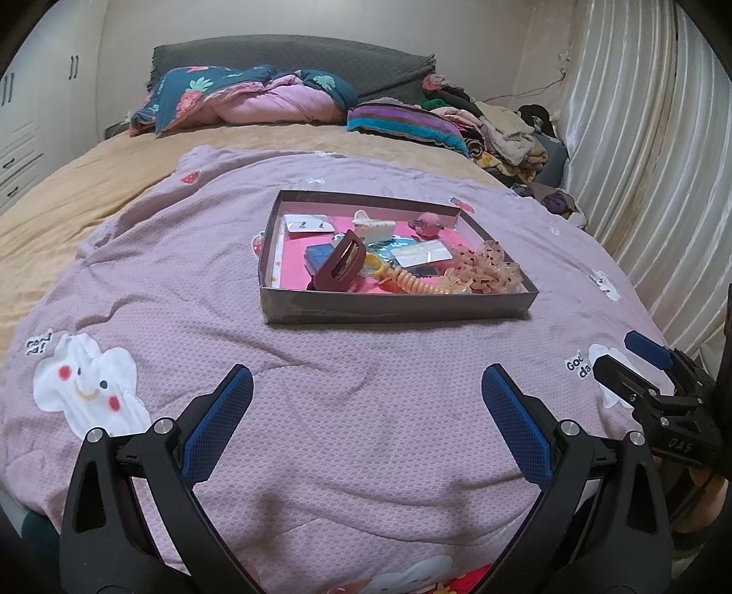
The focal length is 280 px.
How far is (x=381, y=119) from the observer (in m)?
1.105

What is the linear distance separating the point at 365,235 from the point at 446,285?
11.2 centimetres

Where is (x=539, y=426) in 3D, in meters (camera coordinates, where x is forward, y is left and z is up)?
(0.065, -0.052, -0.040)

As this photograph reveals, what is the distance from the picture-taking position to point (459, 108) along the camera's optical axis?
155.5 cm

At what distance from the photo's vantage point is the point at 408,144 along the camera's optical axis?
109.3cm

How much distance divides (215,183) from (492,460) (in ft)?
1.859

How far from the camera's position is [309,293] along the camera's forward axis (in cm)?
22.3

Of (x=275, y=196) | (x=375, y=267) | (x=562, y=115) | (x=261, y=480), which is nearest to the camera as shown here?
(x=261, y=480)

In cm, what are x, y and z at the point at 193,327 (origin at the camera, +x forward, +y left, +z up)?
(21.0, 14.8, -3.2)

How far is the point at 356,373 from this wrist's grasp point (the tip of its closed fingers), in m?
0.091

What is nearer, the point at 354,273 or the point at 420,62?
the point at 354,273

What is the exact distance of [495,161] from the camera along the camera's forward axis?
1.596 meters

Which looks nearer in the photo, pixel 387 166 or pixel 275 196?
pixel 275 196

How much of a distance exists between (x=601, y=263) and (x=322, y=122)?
1325 millimetres

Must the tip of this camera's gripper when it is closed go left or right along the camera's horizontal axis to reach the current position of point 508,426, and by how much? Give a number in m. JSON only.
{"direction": "right", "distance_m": 0.050}

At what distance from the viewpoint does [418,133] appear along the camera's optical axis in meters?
1.148

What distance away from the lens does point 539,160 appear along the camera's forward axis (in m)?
1.554

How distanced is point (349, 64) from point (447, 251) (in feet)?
6.587

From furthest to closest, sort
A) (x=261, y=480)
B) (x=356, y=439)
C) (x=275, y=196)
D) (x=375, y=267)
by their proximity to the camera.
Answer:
(x=275, y=196), (x=375, y=267), (x=356, y=439), (x=261, y=480)

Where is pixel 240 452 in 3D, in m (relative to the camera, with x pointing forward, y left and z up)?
(0.147, 0.080, -0.103)

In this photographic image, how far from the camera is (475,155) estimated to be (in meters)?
1.573

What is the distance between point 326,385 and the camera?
20.3 cm

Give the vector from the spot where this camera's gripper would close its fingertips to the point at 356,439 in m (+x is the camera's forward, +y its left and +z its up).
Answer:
(0.043, 0.006, -0.066)

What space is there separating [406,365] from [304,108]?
1.302 meters

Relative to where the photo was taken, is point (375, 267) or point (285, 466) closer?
point (285, 466)

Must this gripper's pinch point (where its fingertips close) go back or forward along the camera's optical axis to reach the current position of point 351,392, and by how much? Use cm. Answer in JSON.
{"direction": "forward", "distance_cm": 7.2}

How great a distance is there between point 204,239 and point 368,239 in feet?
0.678
